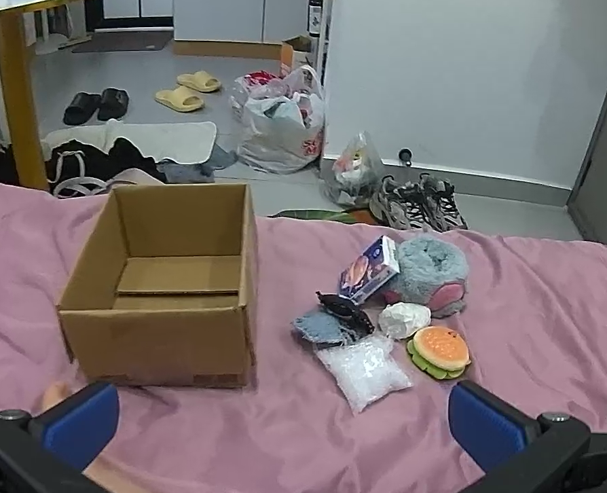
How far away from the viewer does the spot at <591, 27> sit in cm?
125 cm
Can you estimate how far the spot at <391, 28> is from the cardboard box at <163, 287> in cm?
113 cm
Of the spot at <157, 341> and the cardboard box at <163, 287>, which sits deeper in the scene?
the cardboard box at <163, 287>
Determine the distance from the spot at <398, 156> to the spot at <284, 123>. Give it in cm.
38 cm
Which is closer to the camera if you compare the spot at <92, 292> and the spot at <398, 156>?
the spot at <92, 292>
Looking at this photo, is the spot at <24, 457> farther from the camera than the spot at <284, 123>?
no
